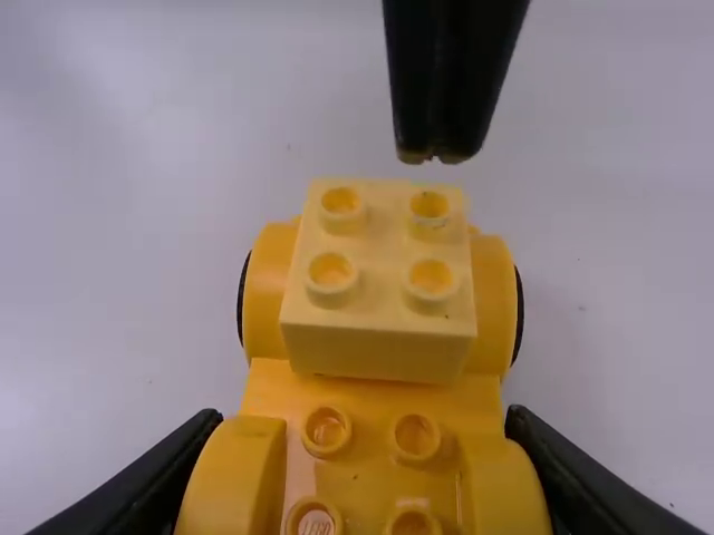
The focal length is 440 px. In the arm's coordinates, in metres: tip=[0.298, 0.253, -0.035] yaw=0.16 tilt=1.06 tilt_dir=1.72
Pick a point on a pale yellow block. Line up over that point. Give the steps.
Pale yellow block: pixel (377, 346)
Spot straight below the gripper: (361, 432)
Gap right in the image ≈ 0.003 m
Gap up in the image ≈ 0.008 m
Image right, in the arm's axes = (cos(yaw), sin(yaw)) = (cos(0.16), sin(0.16)) = (0.987, 0.159)
Image up, in the arm's axes = (-sin(yaw), cos(yaw)) = (-0.159, 0.987)
Move = gap right × image right + gap up × image up = 0.003 × (0.987, 0.159) + 0.008 × (-0.159, 0.987) = (0.002, 0.008) m
Target = tip + move = (0.298, 0.253) + (0.002, 0.008) = (0.300, 0.261) m
Length of the move = √(0.002² + 0.008²) = 0.008 m
Lined up before the move (within 0.02 m)? 0.008 < 0.02, so yes
